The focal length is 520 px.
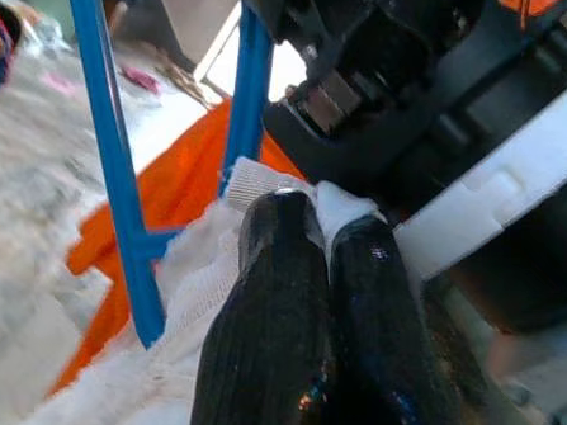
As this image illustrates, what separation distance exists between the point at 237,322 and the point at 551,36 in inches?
2.88

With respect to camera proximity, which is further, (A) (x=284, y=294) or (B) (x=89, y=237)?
(B) (x=89, y=237)

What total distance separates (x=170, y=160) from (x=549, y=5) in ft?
2.335

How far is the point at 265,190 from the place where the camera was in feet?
0.355

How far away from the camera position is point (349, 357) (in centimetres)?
6.1

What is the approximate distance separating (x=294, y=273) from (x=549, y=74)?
0.060 meters

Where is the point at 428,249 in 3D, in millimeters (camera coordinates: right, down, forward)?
(25, 6, 90)

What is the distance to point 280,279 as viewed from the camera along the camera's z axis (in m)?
0.065

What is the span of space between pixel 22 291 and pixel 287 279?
112.4cm

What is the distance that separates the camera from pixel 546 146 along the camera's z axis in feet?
0.261

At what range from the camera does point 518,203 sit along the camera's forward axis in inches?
3.27

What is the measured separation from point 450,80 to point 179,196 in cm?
67.5

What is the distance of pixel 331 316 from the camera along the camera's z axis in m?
0.065

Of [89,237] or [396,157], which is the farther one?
[89,237]

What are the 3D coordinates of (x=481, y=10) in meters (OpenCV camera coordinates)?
(0.035, -0.036, 0.088)

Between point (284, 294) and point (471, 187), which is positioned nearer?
point (284, 294)

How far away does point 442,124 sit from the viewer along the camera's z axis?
0.311ft

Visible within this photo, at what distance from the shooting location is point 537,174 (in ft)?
0.266

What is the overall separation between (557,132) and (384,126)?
0.106 feet

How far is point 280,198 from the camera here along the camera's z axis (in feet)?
0.280

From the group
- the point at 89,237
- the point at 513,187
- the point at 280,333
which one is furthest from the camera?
the point at 89,237

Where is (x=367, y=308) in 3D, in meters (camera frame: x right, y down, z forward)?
(0.010, 0.012, 0.064)

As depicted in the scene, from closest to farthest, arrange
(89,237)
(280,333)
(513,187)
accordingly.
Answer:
(280,333), (513,187), (89,237)
